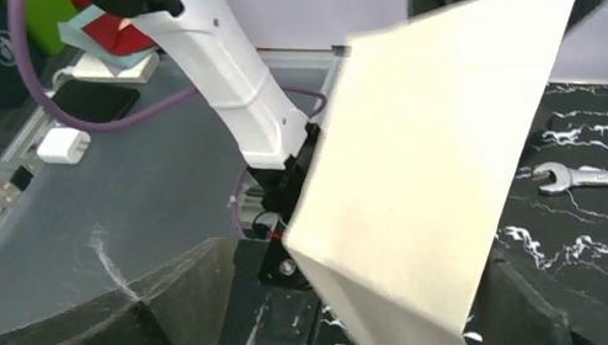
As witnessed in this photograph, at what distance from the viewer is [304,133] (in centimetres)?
57.0

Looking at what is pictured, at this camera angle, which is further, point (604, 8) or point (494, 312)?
point (604, 8)

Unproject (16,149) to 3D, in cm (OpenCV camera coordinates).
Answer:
(-45.4, -3.5, 92.1)

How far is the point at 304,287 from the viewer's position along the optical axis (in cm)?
62.2

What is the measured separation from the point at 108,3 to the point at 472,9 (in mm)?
331

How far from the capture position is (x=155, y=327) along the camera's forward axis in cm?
10.0

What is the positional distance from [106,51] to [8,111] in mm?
1712

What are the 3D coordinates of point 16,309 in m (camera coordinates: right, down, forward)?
(-0.364, 0.176, 0.730)

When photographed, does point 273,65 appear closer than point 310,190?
No

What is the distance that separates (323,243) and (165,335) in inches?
4.11

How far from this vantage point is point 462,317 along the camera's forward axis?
122 mm

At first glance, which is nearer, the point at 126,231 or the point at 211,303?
the point at 211,303

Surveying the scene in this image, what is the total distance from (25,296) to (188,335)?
0.718 meters

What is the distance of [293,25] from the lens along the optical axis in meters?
0.850

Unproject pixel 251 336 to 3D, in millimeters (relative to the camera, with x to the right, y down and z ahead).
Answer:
(-57, 184, 606)

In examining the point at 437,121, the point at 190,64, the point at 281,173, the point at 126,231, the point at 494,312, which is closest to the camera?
the point at 494,312

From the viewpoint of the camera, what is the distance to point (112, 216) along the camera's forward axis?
0.783 m

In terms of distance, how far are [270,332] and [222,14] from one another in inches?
13.48

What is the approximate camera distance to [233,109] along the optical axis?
50.7 cm

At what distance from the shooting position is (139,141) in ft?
2.830

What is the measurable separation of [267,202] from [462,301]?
1.587 feet

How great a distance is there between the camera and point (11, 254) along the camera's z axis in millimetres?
793

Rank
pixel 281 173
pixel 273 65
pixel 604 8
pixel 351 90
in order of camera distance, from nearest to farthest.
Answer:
pixel 351 90, pixel 281 173, pixel 604 8, pixel 273 65
